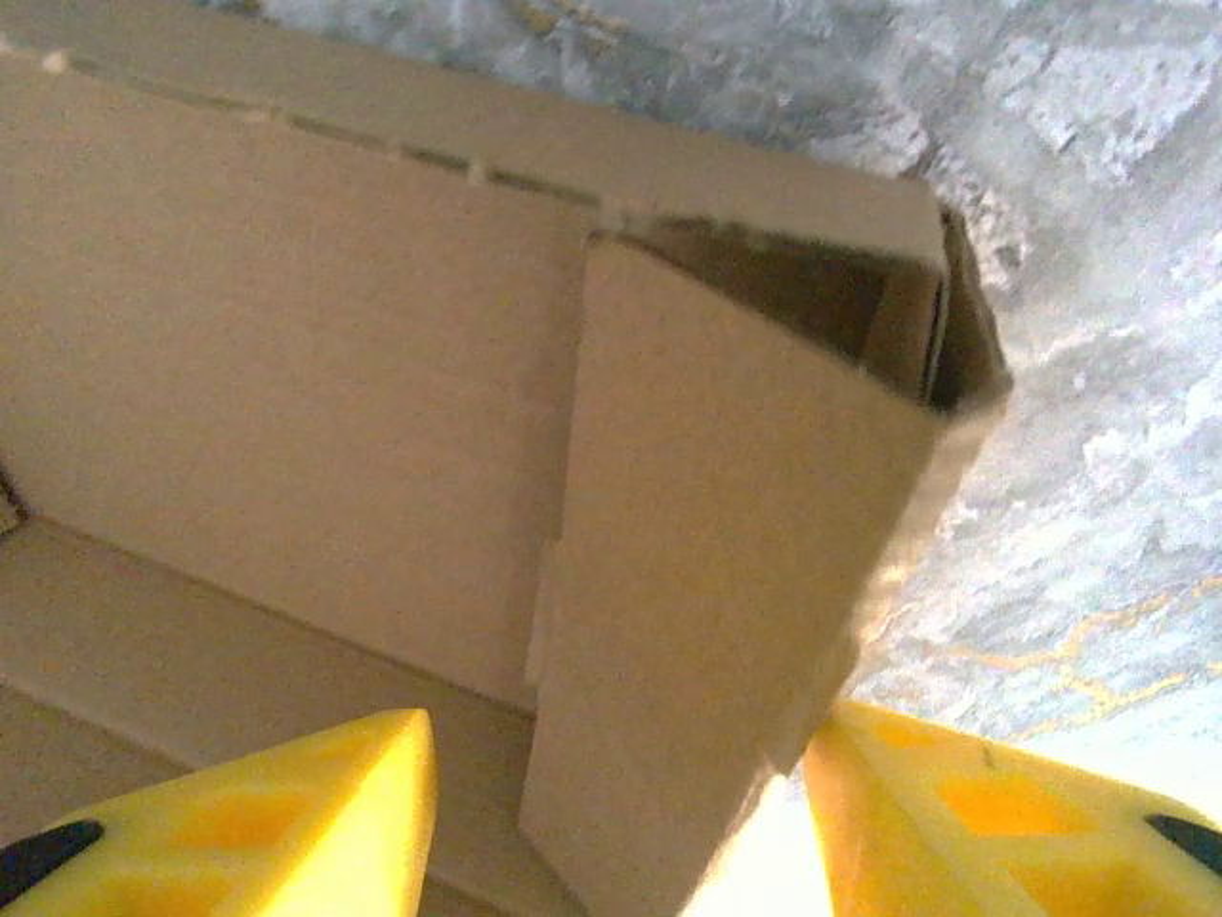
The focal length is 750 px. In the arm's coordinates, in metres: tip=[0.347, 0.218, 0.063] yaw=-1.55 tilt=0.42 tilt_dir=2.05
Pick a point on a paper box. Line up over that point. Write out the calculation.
Paper box: at (707, 575)
Going straight down, the gripper lands at: (644, 690)
Gap right in the picture ≈ 0.008 m
Gap up in the picture ≈ 0.025 m
Picture right, in the arm's axes = (cos(yaw), sin(yaw)) = (cos(-1.55), sin(-1.55)) = (0.021, -1.000)
Picture up, in the arm's axes = (-sin(yaw), cos(yaw)) = (1.000, 0.021)
Move = gap right × picture right + gap up × picture up = 0.008 × (0.021, -1.000) + 0.025 × (1.000, 0.021) = (0.025, -0.007) m
Target = tip + move = (0.347, 0.218) + (0.025, -0.007) = (0.372, 0.211) m
Distance to move = √(0.025² + (-0.007)²) = 0.026 m
Lined up before the move (within 0.02 m)? 0.026 ≥ 0.02, so no
